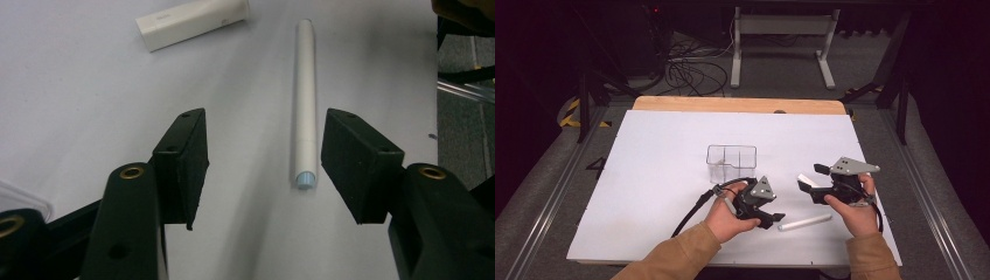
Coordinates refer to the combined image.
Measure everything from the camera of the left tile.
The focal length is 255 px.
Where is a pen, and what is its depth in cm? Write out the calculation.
Location: (303, 98)
Edge pixels: (295, 104), (315, 104)
Size in the image = 315 - 295 = 20 px
True size ~ 1.4 cm
Distance from the camera = focal length * true size / size in the image = 255 * 1.4 / 20 = 17.9 cm
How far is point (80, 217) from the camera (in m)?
0.069
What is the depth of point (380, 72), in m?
0.207
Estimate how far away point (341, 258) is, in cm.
14.1
